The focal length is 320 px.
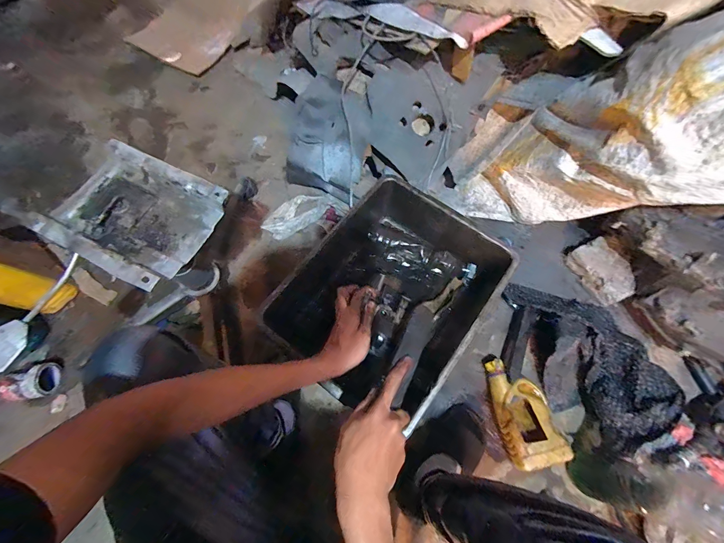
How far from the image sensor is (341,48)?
0.789m

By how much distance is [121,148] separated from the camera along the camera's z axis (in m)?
0.487

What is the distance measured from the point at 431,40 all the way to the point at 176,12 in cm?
120.3

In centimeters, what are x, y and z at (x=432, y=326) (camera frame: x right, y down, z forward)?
(14.0, 10.9, 63.4)

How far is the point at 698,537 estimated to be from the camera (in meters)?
0.557

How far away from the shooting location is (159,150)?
1015 millimetres

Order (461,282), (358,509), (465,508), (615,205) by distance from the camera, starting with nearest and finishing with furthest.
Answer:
(358,509) → (465,508) → (461,282) → (615,205)

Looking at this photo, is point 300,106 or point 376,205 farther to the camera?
point 300,106

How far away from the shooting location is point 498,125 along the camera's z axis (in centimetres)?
82.1

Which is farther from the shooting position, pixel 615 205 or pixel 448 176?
pixel 448 176

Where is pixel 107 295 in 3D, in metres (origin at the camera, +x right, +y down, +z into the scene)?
(-0.657, 0.061, 0.820)

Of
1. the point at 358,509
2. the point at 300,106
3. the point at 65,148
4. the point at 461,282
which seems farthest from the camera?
the point at 65,148

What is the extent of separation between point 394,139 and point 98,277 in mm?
825

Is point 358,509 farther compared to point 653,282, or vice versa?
point 653,282

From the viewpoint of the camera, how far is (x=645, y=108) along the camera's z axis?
0.483 metres

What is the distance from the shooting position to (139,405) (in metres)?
0.279

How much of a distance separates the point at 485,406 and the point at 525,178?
0.556 meters

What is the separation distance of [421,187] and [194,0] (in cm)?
135.6

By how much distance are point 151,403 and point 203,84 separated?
1162mm

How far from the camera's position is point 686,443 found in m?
0.646

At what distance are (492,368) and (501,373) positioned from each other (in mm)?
22

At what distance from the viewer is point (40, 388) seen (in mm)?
693

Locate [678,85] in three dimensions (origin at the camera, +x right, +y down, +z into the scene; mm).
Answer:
(440, -258, 441)
